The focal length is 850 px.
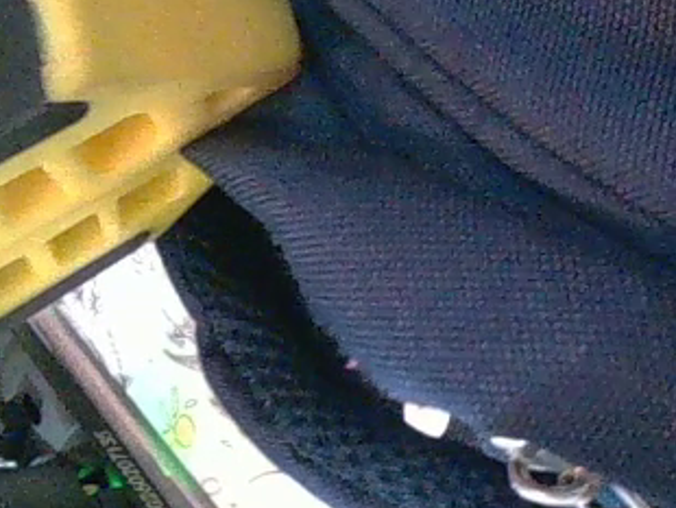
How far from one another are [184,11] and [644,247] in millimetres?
62

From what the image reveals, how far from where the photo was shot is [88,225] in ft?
0.413

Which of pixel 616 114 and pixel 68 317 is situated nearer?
pixel 616 114

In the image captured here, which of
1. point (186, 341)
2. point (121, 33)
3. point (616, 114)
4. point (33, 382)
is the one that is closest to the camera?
point (616, 114)

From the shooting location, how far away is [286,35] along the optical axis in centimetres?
11.4

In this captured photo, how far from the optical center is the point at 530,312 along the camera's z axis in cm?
7.7

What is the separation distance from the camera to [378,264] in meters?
0.088

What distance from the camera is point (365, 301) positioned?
8.8 centimetres

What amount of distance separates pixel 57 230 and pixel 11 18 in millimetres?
30

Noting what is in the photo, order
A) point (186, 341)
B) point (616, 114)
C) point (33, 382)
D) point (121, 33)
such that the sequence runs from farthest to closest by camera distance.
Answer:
point (33, 382), point (186, 341), point (121, 33), point (616, 114)

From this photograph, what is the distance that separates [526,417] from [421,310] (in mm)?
15

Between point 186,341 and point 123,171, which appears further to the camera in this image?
point 186,341

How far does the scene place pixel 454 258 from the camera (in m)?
0.082

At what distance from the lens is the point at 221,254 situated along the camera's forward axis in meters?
0.136

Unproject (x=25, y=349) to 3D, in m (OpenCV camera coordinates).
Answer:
(-0.115, 0.036, 0.337)

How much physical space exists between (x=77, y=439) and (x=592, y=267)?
268 millimetres

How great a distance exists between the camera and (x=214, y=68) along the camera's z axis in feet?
0.346

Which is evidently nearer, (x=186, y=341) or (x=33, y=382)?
(x=186, y=341)

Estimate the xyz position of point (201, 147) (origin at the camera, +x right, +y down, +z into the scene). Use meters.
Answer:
(-0.017, -0.014, 0.115)

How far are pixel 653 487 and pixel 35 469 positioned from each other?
0.849 ft

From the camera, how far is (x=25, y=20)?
0.097 metres

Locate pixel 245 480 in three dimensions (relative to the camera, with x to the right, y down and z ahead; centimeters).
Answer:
(-2.7, 6.9, 26.2)
